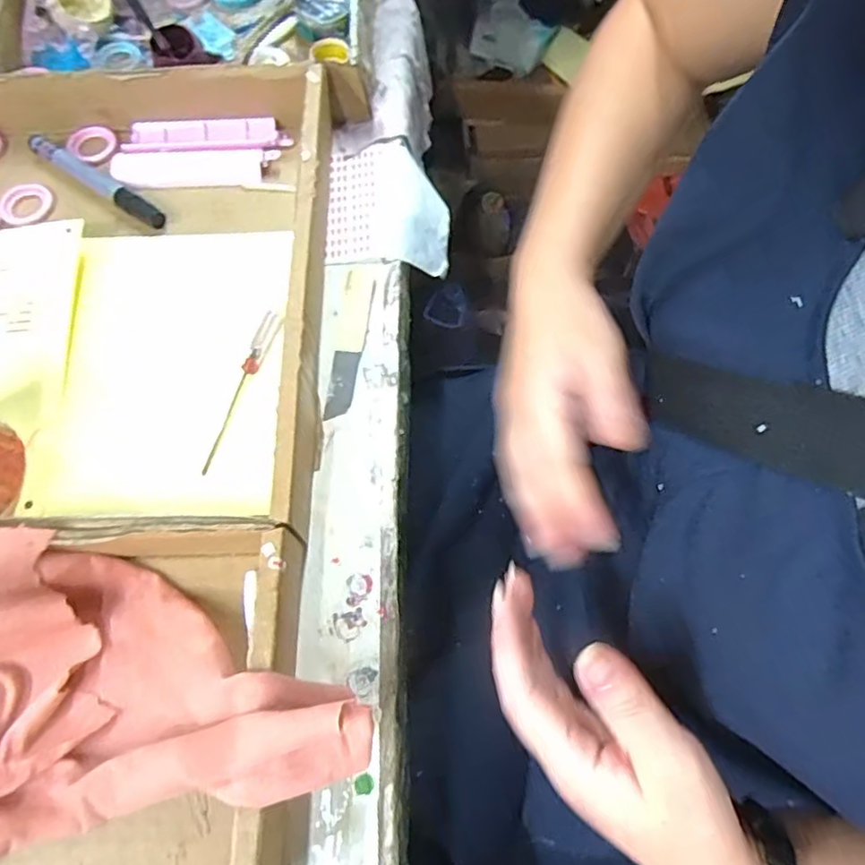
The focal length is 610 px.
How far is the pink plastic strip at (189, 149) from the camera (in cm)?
47.1
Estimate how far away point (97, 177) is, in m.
0.450
